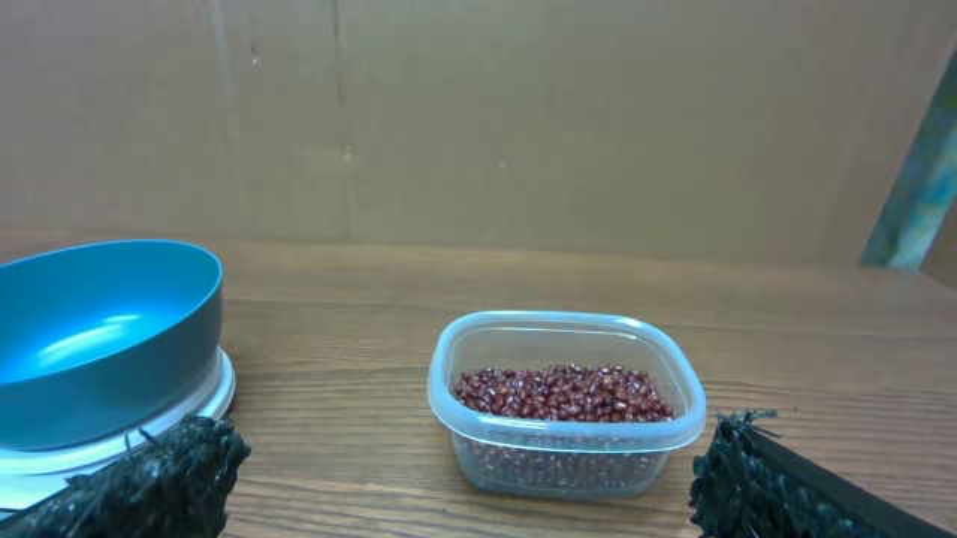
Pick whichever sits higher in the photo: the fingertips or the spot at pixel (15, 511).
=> The fingertips
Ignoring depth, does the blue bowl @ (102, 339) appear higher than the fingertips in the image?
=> Yes
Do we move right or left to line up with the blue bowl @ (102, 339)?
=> Left
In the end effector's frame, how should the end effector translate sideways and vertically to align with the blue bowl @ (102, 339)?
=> Left by 10.9 inches, down by 5.0 inches
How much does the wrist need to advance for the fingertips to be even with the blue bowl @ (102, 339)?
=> 9.0 inches
